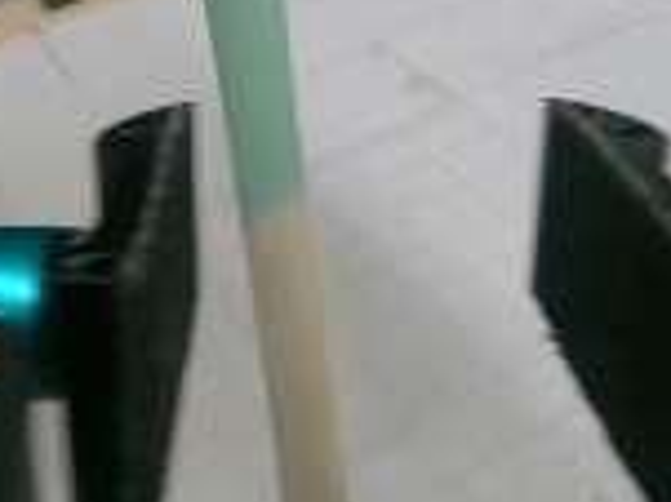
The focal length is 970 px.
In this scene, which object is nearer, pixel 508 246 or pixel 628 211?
pixel 628 211

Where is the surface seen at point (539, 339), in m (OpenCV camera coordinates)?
(0.057, 0.024, 0.282)

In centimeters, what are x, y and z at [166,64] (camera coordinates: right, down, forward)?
(-7.8, -8.7, 43.7)

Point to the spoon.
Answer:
(273, 282)

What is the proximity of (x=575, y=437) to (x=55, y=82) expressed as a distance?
29.3cm

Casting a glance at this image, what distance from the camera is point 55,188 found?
37.2 centimetres

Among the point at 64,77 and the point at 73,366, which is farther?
the point at 64,77

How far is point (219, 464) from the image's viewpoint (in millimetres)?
262

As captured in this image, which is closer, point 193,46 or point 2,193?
point 2,193

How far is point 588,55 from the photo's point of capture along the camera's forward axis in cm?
39.6

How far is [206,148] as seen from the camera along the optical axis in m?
0.379

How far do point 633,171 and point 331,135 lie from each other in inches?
11.33

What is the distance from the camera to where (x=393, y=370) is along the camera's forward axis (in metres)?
0.280

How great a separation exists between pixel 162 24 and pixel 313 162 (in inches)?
6.15

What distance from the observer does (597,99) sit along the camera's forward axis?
1.217ft

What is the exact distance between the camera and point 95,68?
444mm

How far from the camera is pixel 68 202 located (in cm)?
36.3

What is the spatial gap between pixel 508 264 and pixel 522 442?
6.8 centimetres
